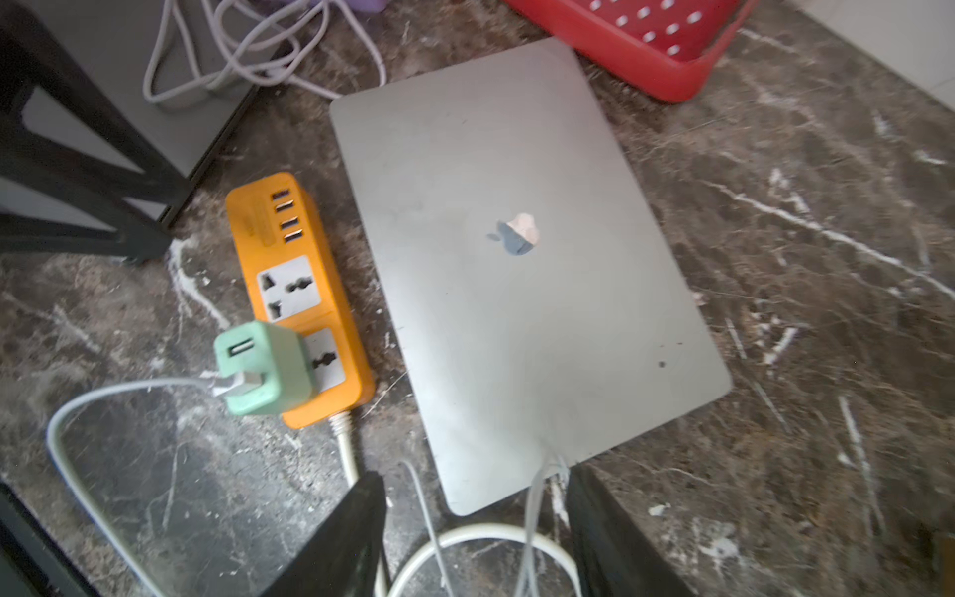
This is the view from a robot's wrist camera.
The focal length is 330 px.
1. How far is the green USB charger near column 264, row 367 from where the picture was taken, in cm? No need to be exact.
16 cm
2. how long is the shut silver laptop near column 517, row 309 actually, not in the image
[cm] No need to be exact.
30 cm
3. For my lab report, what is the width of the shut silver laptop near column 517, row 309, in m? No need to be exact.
0.21 m
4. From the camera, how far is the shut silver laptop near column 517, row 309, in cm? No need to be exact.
24 cm
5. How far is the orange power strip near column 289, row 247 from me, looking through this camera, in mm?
223 mm
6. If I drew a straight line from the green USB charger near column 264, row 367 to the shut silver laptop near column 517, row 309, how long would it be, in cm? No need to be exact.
15 cm
